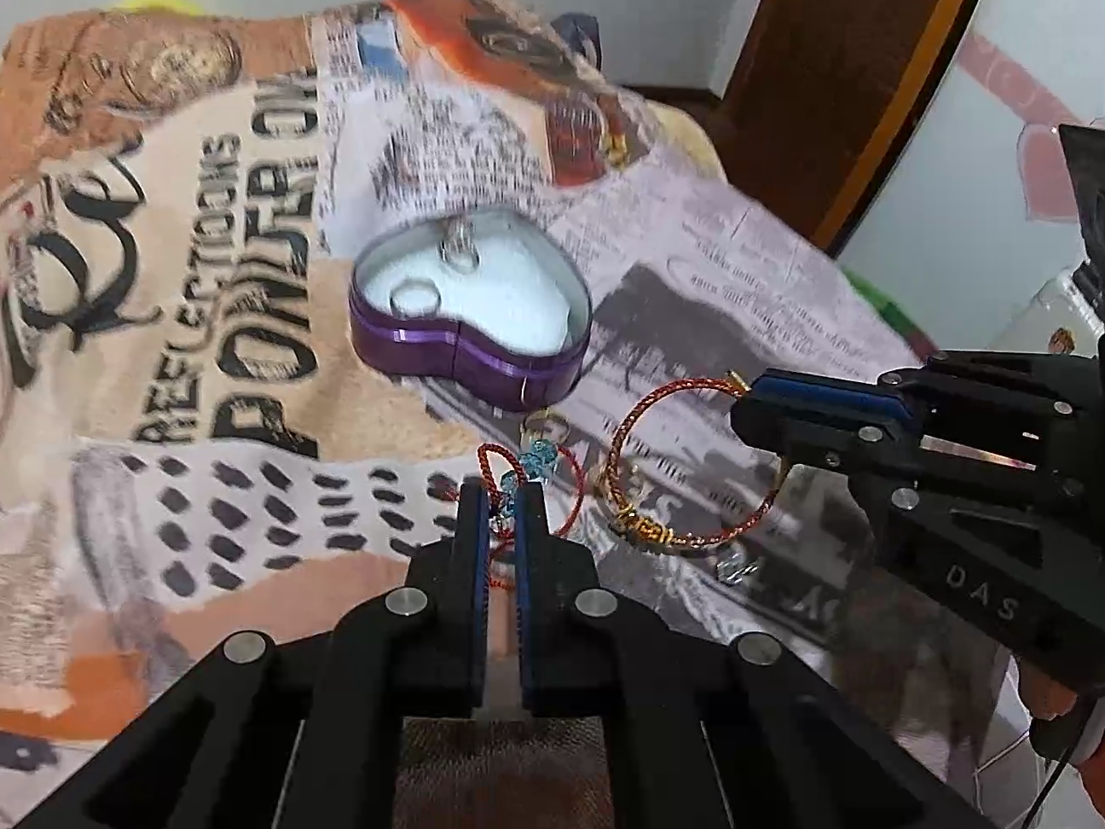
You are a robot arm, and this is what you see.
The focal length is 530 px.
Q: The open purple heart-shaped tin at (468, 352) — how wide is it in reality? Use mm.
A: 103 mm
Q: Hey, which is nearer the camera, the printed blanket at (229, 518) or the open purple heart-shaped tin at (468, 352)?
A: the printed blanket
Q: Find the depth of the wooden door at (861, 32). Use mm.
A: 1217 mm
